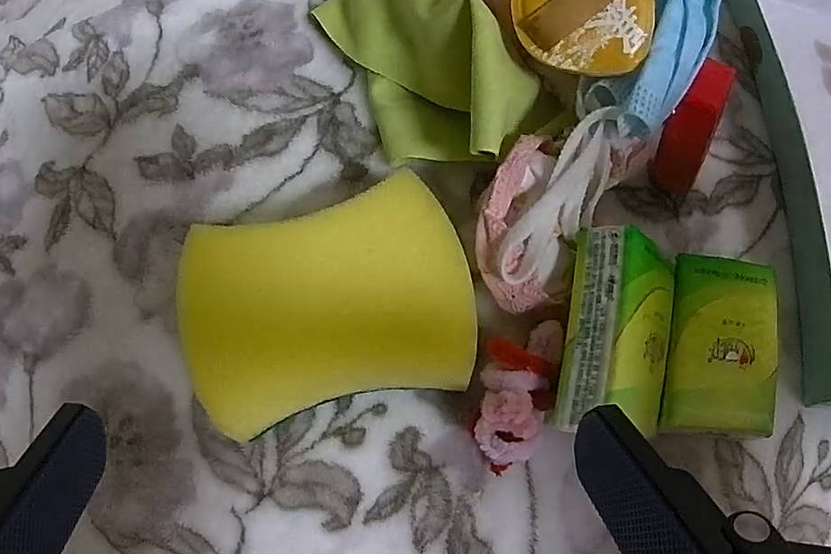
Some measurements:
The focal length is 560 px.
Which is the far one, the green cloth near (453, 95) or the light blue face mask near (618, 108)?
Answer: The green cloth is more distant.
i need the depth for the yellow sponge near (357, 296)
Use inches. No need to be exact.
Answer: Maybe 7 in.
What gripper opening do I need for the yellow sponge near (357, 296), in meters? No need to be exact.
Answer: Somewhere near 0.06 m.
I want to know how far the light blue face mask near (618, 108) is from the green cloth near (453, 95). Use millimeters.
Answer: My estimate is 73 mm.
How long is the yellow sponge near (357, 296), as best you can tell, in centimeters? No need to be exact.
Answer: Roughly 10 cm.
